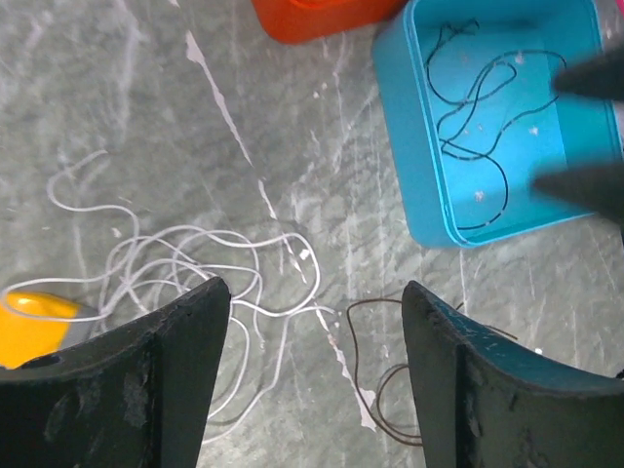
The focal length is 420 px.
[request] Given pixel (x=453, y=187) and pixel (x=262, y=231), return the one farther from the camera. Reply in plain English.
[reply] Between pixel (x=262, y=231) and pixel (x=453, y=187), the one that lies farther from the camera is pixel (x=453, y=187).
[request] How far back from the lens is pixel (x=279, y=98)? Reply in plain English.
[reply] Pixel (x=279, y=98) has a depth from the camera of 31.5 cm.
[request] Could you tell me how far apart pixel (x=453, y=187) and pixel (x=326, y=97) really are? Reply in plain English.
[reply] The estimated distance from pixel (x=326, y=97) to pixel (x=453, y=187) is 13.2 cm.
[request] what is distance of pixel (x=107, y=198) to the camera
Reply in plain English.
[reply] In camera coordinates, pixel (x=107, y=198) has a depth of 27.9 cm.
